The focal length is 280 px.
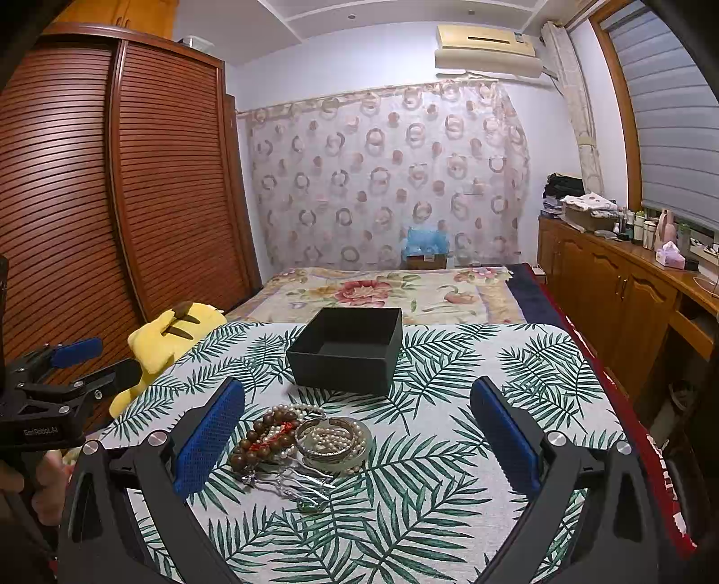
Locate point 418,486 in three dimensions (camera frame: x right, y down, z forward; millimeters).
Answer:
(54, 165, 206)

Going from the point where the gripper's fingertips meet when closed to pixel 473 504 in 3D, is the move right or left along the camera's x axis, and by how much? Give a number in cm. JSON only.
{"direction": "right", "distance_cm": 9.8}

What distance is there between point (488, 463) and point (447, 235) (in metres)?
2.104

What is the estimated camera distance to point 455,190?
195.4 centimetres

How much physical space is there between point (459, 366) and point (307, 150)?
7.258ft

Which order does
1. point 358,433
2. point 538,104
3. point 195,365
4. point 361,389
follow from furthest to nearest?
point 538,104
point 195,365
point 361,389
point 358,433

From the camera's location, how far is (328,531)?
0.566ft

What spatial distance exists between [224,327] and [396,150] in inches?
76.39

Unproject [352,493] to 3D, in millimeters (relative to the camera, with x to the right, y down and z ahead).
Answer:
(-5, 173, 208)

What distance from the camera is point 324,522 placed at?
181 millimetres

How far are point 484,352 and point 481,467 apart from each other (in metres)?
0.191

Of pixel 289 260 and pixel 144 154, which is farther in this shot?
pixel 289 260

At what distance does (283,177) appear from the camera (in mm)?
2139

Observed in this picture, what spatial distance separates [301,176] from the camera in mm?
2117

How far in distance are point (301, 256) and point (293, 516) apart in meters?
2.350

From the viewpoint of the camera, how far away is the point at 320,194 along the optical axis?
2158 mm

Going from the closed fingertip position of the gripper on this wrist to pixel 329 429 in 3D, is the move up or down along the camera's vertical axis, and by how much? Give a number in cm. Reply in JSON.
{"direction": "down", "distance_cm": 9.5}

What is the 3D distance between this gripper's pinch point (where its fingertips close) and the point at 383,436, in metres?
0.175

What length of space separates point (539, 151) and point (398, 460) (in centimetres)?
241.7

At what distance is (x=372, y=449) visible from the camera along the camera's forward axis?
0.254 metres

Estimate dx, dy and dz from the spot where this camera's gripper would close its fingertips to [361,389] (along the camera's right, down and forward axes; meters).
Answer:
(0.004, 0.069, 0.199)

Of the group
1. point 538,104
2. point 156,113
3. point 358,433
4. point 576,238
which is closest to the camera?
point 358,433

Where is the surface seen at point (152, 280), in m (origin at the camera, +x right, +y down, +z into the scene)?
(-0.781, -0.087, 0.836)

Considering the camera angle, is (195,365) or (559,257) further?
(559,257)

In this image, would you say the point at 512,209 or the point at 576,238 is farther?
the point at 512,209

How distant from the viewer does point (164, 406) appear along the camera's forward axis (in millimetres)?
323

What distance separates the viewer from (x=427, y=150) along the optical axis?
1873 millimetres
